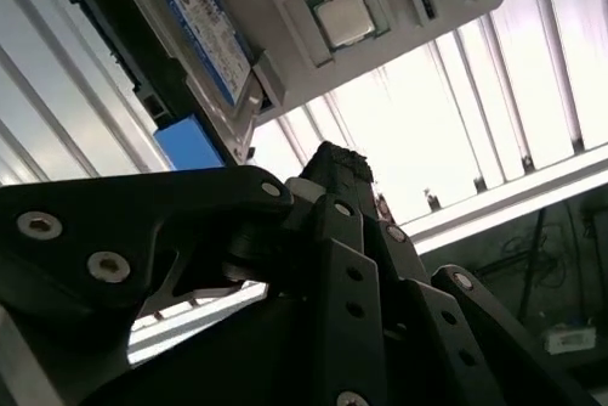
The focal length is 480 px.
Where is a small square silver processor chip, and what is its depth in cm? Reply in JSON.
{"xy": [342, 15], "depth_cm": 31.5}
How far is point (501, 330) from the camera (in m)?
0.105
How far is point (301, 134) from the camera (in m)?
0.374
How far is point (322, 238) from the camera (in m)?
0.104
